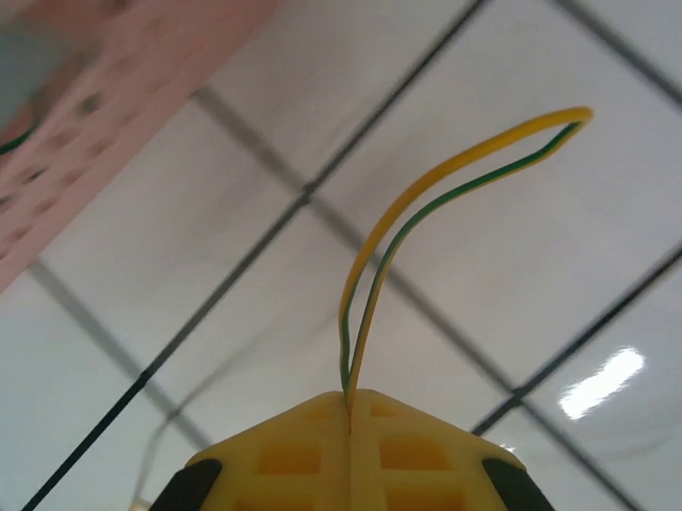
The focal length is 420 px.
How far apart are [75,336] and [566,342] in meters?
0.186

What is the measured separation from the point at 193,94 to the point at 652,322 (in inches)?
6.86

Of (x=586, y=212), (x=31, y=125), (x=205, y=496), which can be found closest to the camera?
(x=205, y=496)

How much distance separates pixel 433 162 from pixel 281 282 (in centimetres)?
6.7

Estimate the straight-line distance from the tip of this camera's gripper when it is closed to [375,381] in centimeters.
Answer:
5.8

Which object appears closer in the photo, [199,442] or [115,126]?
[115,126]

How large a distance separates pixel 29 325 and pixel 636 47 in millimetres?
244

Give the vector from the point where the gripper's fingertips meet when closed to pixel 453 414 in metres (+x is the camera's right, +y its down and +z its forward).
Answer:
(0.037, 0.019, 0.052)

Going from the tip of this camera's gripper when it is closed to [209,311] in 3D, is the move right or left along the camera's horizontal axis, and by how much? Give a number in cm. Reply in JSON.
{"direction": "left", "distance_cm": 5.2}

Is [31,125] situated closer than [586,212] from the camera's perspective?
Yes

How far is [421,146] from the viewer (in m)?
0.141

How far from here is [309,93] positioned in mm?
146

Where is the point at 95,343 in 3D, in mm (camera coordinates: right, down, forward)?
(-100, 34, 170)

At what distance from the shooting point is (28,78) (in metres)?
0.094

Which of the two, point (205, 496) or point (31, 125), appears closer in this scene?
point (205, 496)

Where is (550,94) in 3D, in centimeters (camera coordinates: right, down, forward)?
(6.6, -5.3, 13.2)

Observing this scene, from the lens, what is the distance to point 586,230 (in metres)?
0.133

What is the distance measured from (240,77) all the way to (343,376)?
0.113m

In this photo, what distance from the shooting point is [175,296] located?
0.529 feet

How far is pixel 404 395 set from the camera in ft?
0.485

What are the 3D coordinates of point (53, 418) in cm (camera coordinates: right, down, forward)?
(-12.1, 6.7, 17.6)

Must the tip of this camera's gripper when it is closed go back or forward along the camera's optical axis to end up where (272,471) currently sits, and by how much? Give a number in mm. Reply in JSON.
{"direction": "back", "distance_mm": 24}

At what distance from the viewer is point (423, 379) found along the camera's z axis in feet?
0.479

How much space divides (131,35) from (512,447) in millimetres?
170

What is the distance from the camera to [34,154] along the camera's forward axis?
4.64 inches

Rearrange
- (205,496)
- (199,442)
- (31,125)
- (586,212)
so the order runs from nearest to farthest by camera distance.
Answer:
(205,496), (31,125), (586,212), (199,442)

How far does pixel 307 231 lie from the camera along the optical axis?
0.492 ft
